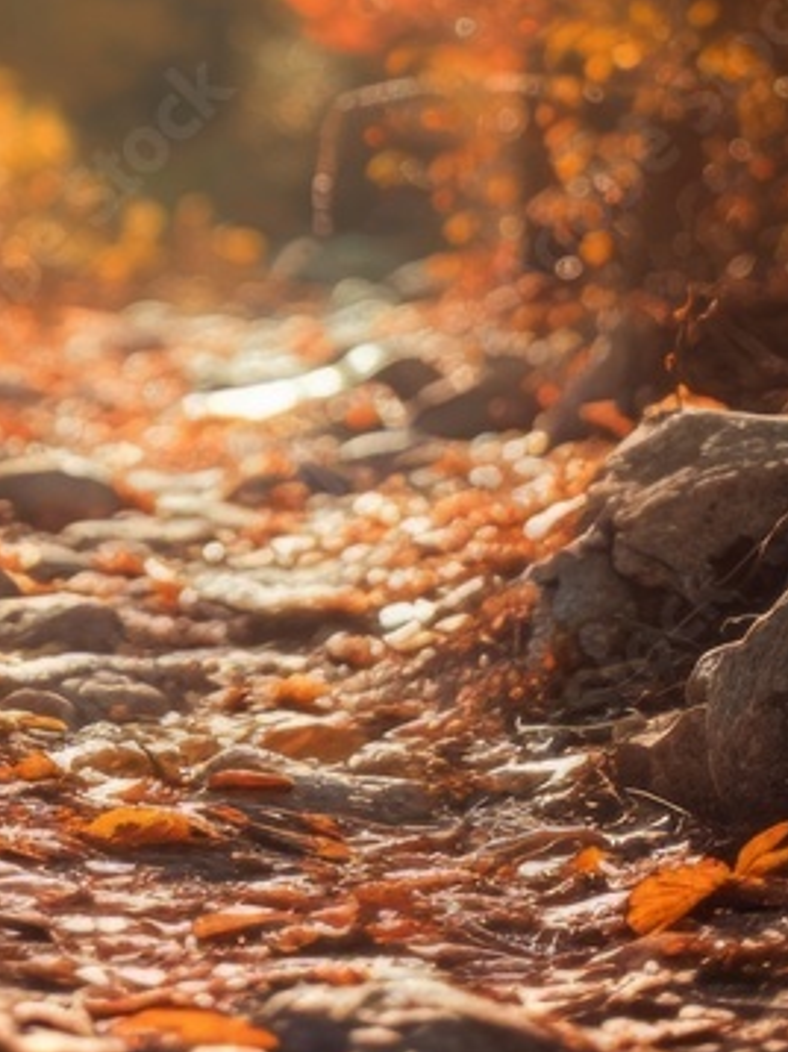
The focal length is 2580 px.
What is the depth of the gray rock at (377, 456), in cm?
965.6
